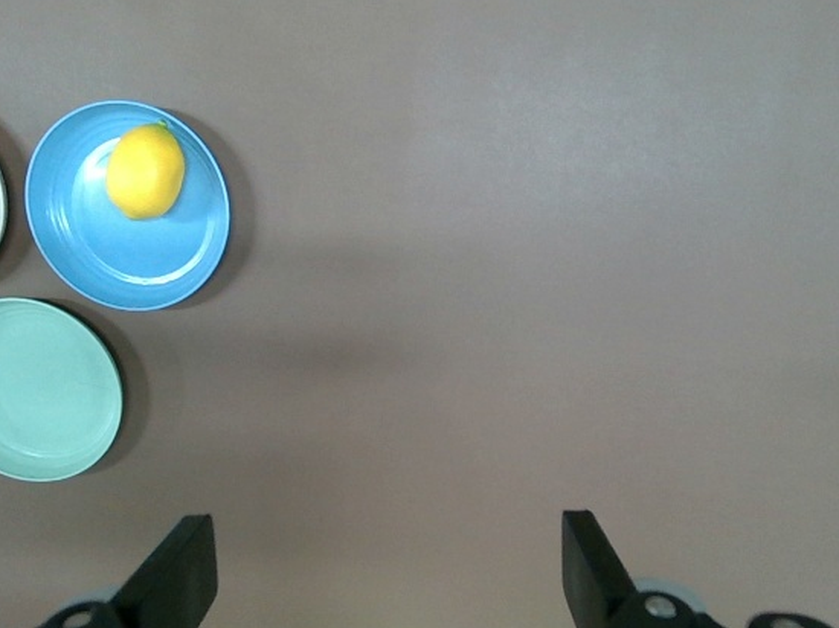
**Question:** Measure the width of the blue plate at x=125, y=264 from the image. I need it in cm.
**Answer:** 19.3 centimeters

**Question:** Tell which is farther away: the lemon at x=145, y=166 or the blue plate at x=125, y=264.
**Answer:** The blue plate

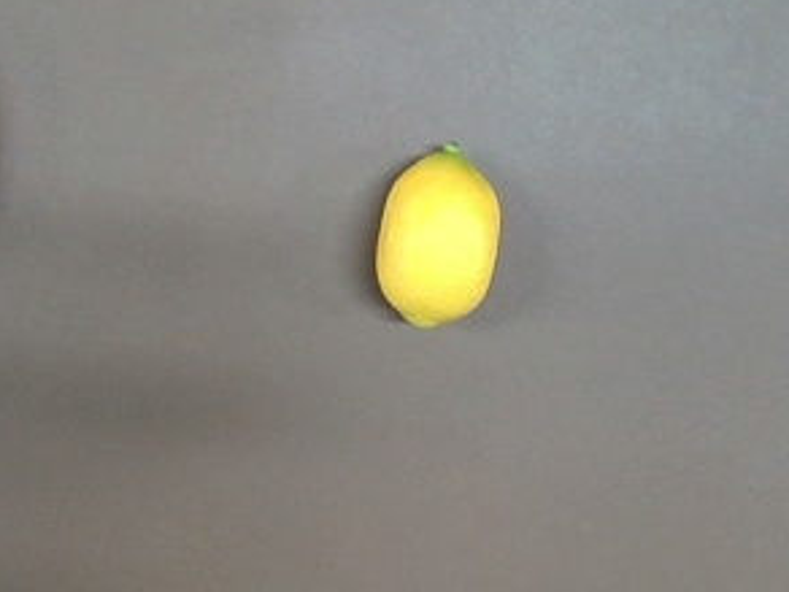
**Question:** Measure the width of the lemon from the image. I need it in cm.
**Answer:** 5.7 centimeters

